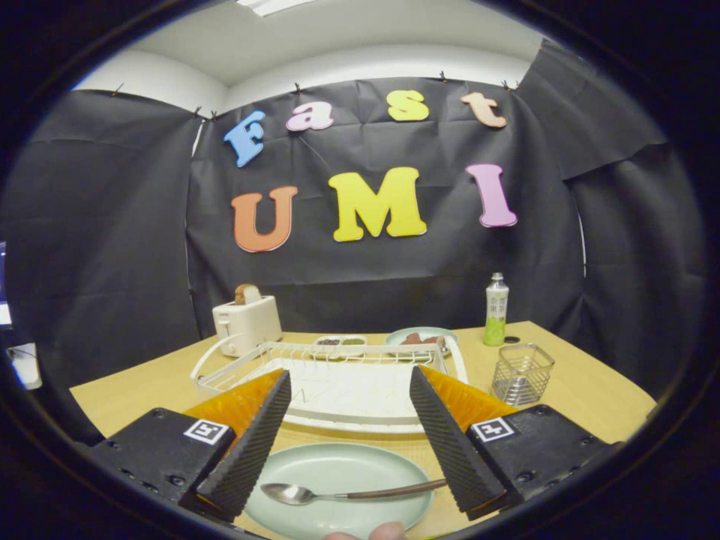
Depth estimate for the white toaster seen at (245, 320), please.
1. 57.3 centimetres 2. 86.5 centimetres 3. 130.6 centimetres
1. 57.3 centimetres
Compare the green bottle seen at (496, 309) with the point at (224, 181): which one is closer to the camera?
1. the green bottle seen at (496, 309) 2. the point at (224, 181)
1. the green bottle seen at (496, 309)
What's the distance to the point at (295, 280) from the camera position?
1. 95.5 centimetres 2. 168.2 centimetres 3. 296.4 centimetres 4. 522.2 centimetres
1. 95.5 centimetres
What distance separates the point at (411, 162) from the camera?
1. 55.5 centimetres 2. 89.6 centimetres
2. 89.6 centimetres
